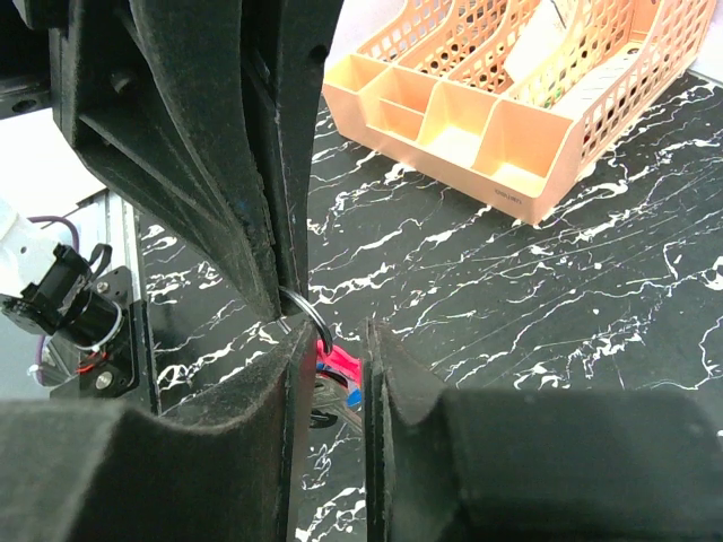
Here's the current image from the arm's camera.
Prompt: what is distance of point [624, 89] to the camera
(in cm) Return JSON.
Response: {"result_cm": 44}

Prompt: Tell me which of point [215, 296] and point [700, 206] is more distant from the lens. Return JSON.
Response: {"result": "point [215, 296]"}

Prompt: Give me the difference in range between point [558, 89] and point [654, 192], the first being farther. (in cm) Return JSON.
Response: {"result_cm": 7}

